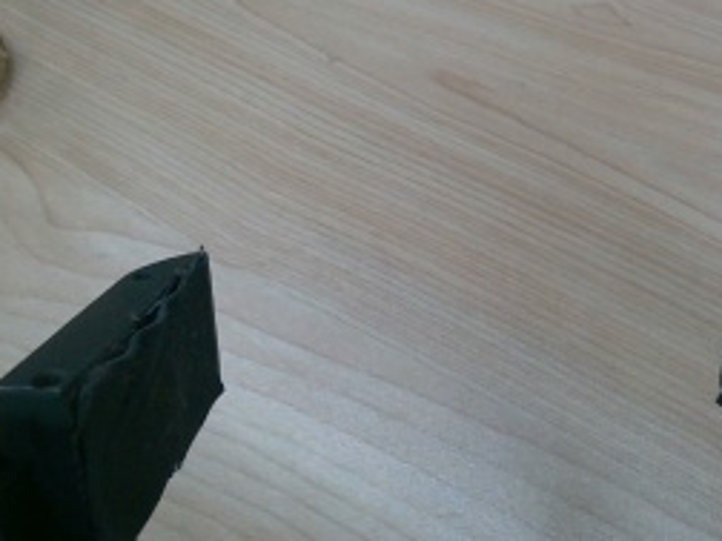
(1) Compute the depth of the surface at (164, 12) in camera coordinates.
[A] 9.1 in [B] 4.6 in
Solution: A
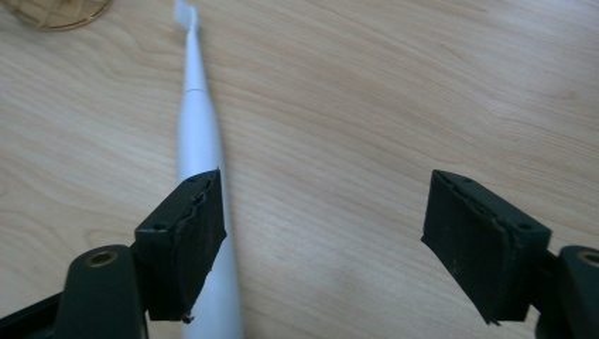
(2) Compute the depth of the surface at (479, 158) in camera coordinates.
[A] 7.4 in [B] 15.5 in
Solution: A
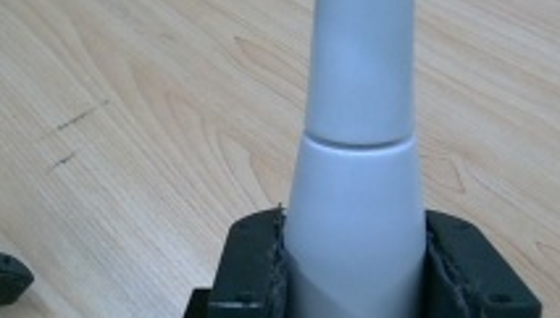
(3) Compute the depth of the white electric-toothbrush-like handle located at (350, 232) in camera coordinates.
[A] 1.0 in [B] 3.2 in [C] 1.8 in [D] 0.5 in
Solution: B
